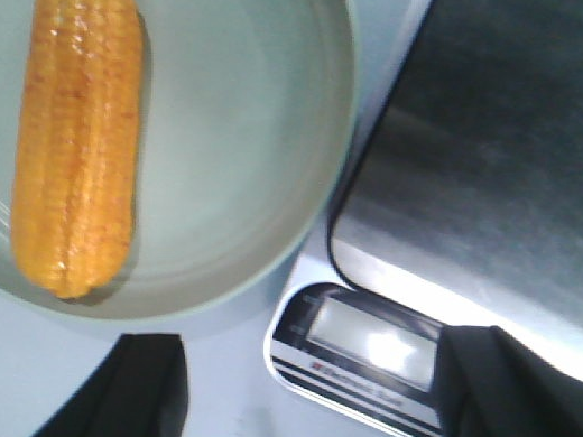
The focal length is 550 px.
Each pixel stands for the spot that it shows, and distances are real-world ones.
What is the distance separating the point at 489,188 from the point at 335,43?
78mm

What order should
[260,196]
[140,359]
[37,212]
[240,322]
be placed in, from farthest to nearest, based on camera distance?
[240,322] → [260,196] → [37,212] → [140,359]

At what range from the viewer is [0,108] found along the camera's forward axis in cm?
24.3

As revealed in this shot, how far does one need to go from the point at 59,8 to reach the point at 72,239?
82 mm

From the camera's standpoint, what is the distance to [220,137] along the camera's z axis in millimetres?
235

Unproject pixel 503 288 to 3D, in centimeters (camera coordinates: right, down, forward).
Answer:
(7.7, 2.6, 20.1)

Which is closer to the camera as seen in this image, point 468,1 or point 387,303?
point 468,1

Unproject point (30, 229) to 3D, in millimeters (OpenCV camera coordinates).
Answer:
(-98, 4, 209)

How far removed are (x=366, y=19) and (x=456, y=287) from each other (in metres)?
0.11

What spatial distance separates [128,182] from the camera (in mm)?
223

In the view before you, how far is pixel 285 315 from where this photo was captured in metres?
0.23

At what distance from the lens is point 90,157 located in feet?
0.67

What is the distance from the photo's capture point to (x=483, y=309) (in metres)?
0.20

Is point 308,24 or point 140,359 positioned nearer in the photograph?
point 140,359

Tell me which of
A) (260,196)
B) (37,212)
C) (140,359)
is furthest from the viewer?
(260,196)

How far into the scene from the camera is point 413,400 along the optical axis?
0.747 ft

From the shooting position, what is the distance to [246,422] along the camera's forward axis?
0.866ft

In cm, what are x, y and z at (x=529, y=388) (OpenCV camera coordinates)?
(3.8, 2.7, 8.9)

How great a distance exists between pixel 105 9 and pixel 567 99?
0.534ft

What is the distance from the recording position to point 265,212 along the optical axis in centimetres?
23.1

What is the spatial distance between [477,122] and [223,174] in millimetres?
105

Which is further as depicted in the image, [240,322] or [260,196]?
[240,322]

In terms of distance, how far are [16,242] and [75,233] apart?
0.081ft
